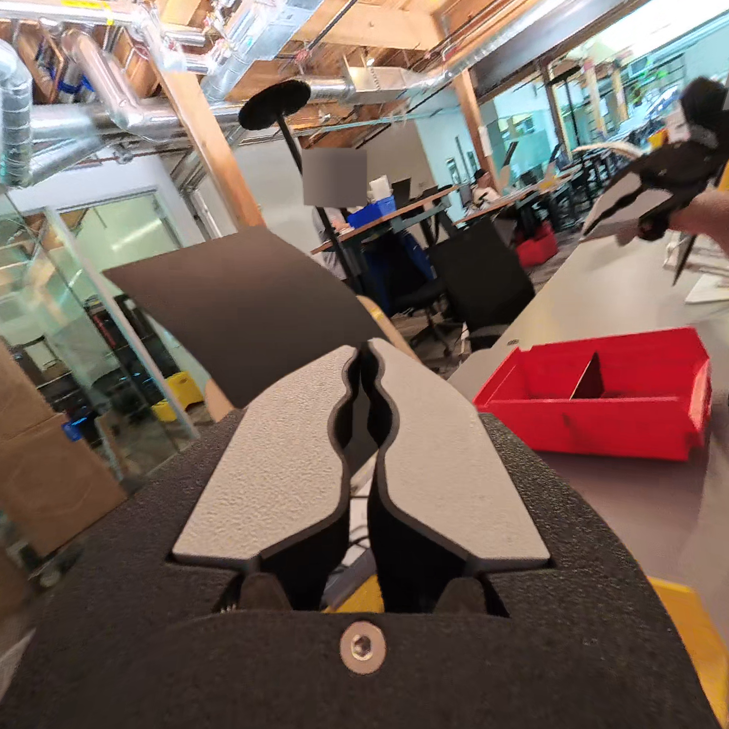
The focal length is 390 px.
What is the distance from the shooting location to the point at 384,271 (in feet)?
11.29

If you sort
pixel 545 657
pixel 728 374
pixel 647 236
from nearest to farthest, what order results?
pixel 545 657
pixel 647 236
pixel 728 374

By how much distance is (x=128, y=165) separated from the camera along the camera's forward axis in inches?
149.25

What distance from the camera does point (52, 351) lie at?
14.880 feet

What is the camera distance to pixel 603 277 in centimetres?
137.0

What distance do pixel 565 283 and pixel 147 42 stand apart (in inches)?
114.06

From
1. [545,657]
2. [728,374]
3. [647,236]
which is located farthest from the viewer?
[728,374]

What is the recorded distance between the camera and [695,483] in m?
0.47

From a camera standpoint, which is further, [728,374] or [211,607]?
[728,374]

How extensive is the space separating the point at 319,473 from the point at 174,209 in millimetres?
4714

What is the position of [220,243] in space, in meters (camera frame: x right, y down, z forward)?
(-0.234, -0.195, 0.642)

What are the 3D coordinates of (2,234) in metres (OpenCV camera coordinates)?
(-2.502, -0.891, 2.742)

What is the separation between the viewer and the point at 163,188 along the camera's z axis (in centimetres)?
399.7

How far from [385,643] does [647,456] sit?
617 millimetres

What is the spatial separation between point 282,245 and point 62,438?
2.63 metres

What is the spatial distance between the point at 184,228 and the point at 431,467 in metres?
4.67

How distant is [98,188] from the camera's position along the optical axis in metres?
3.59

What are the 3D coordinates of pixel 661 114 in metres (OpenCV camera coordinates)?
(3.675, -3.079, 4.895)

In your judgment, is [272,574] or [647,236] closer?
[272,574]

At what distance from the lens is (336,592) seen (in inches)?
14.80

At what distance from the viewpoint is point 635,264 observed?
1368 millimetres

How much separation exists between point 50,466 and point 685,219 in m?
3.16
